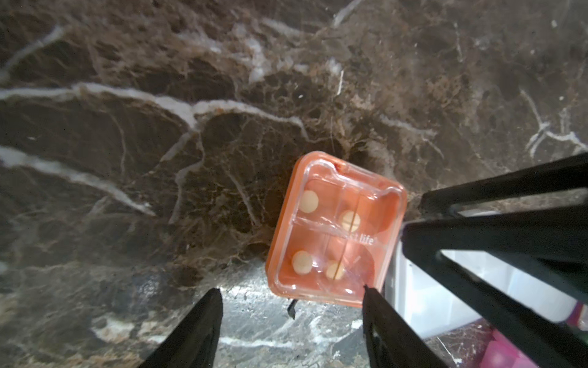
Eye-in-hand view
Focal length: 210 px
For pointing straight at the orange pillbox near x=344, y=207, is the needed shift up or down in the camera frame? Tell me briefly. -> Go up to aim at the orange pillbox near x=344, y=207.
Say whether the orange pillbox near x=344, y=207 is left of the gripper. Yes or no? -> No.
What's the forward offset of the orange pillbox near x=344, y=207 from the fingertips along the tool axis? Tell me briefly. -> 34 mm forward.
